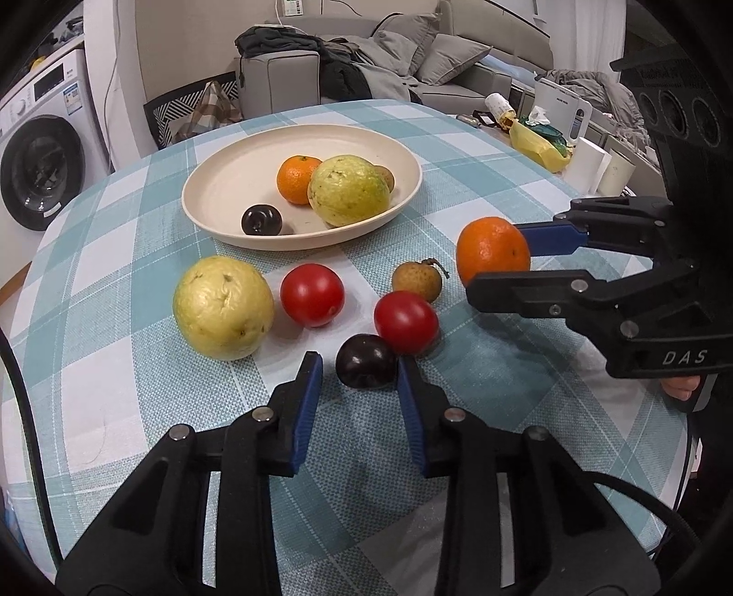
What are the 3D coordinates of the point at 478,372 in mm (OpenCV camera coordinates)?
(61, 45, 131)

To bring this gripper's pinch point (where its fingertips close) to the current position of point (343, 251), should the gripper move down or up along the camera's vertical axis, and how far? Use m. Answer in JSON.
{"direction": "up", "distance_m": 0.057}

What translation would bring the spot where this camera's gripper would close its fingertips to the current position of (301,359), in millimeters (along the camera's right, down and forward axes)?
(-28, 1, 3)

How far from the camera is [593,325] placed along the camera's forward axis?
72mm

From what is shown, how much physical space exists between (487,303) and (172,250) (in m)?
0.211

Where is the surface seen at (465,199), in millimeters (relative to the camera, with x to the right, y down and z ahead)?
(96, -78, 234)

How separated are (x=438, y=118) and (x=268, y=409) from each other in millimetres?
491

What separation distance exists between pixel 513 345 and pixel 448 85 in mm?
1574

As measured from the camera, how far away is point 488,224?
11.6 centimetres

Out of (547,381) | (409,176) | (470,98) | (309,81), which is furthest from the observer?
(470,98)

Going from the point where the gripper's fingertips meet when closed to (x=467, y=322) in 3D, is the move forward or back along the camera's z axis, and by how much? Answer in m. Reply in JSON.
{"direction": "forward", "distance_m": 0.020}

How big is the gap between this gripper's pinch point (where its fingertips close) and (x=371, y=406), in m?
0.023

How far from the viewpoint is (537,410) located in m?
0.116

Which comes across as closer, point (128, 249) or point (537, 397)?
point (537, 397)

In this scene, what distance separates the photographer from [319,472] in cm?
9.9

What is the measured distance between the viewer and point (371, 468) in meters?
0.101

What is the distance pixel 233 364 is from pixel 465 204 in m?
0.218

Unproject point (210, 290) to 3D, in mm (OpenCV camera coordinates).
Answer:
(-58, 2, 100)

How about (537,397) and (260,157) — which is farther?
(260,157)

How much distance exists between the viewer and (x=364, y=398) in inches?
4.82

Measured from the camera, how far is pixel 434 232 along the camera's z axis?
0.200m

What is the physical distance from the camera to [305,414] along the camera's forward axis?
0.084 metres

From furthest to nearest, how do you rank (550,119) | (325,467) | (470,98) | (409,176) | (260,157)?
1. (470,98)
2. (550,119)
3. (260,157)
4. (409,176)
5. (325,467)

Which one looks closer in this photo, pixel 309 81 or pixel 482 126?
pixel 482 126

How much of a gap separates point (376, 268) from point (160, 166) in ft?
1.074

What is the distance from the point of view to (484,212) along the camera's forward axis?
0.223 meters

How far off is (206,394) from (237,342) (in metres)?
0.042
